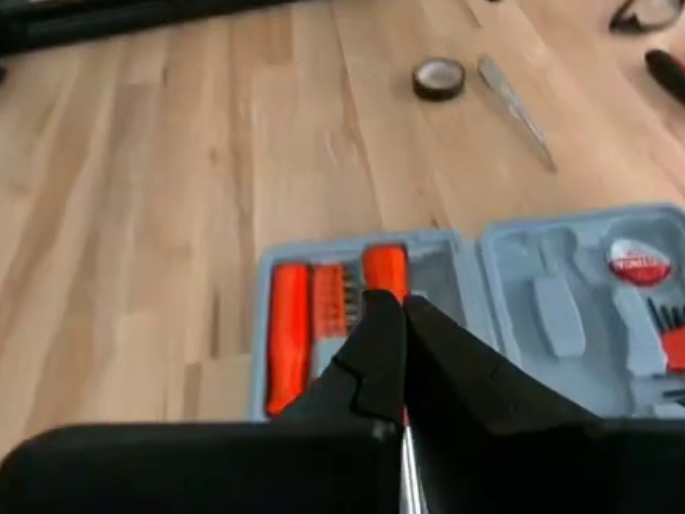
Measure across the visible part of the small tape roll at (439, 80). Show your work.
Physical span ≈ 4.2 cm
Edge pixels: (413, 79), (464, 79)
Span in pixels = 464 - 413 = 51 px
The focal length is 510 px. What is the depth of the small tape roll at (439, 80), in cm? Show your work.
Distance from the camera = focal length * physical span / span in pixels = 510 * 4.2 / 51 = 42.0 cm
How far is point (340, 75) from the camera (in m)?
0.447
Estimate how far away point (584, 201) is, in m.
0.333
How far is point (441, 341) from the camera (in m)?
0.080
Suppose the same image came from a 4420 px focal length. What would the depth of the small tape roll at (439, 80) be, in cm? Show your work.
Distance from the camera = focal length * physical span / span in pixels = 4420 * 4.2 / 51 = 364.0 cm
